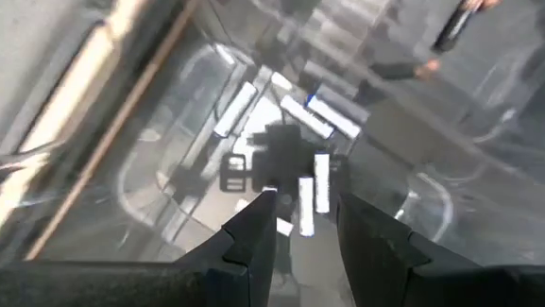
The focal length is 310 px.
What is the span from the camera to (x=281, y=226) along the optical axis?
219 millimetres

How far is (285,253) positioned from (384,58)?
155 mm

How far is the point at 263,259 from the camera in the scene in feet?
0.245

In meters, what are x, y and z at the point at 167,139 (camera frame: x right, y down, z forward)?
(-0.074, -0.010, 0.217)

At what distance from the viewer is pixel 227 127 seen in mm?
213

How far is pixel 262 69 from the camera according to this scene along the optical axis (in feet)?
0.692

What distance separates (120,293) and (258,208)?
54mm

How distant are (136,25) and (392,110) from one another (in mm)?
181

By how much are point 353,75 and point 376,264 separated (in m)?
0.165

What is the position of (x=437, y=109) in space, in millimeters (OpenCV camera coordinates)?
(117, -31, 213)

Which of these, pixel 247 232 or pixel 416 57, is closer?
pixel 247 232

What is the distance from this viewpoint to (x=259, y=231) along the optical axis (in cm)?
7.3

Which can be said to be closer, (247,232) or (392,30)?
(247,232)

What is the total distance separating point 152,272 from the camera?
35mm

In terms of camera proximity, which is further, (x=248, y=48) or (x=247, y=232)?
(x=248, y=48)

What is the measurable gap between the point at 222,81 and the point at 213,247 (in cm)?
16.4

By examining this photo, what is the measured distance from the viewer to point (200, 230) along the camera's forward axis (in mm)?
222

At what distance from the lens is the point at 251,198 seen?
21.9 centimetres

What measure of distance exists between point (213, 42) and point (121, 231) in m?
0.152

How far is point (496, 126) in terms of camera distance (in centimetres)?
21.4

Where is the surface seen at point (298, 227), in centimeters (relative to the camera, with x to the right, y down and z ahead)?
(1.9, 5.3, 21.9)
